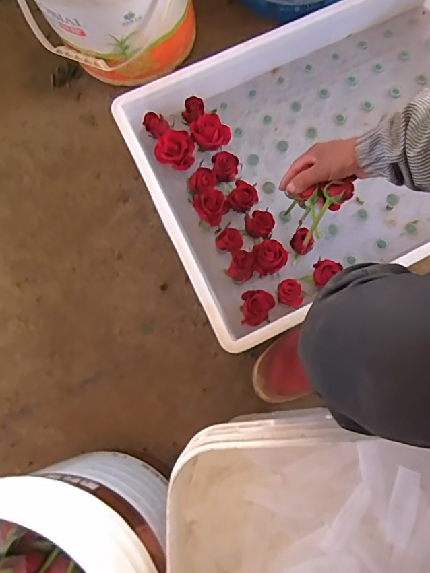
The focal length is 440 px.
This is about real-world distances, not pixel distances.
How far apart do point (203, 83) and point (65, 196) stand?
0.33 meters

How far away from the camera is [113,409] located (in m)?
0.77

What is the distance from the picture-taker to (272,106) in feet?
2.39

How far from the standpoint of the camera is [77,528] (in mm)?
411

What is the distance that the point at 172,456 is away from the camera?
0.73 meters

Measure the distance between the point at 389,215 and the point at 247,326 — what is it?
293mm

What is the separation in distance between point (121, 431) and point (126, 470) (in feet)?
0.51

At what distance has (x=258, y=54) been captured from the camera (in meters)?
0.69

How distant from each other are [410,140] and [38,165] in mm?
670

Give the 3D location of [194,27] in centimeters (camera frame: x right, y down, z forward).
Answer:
(-4.2, -51.2, 81.4)

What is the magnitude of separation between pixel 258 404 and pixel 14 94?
2.443ft

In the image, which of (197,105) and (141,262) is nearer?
(197,105)

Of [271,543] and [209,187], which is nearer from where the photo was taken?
[271,543]

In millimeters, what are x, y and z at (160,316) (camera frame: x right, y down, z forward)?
(-91, 48, 772)

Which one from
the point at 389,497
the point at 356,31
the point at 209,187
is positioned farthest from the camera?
the point at 356,31

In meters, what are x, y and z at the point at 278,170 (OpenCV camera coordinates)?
(0.105, -0.195, 0.706)

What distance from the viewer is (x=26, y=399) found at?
77.3 centimetres

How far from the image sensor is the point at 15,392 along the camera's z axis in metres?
0.78

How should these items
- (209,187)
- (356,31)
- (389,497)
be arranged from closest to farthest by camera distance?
1. (389,497)
2. (209,187)
3. (356,31)

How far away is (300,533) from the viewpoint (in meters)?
0.41

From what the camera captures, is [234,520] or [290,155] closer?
[234,520]

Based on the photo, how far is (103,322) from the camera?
78.6cm

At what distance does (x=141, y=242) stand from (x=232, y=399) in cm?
31.8
